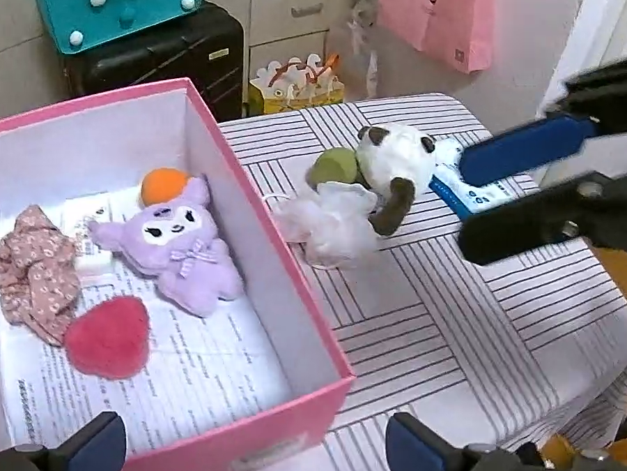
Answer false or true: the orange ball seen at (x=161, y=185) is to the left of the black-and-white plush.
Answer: True
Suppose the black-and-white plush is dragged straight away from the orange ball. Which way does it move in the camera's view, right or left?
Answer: Right
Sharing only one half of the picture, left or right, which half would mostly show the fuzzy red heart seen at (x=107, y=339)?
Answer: Left
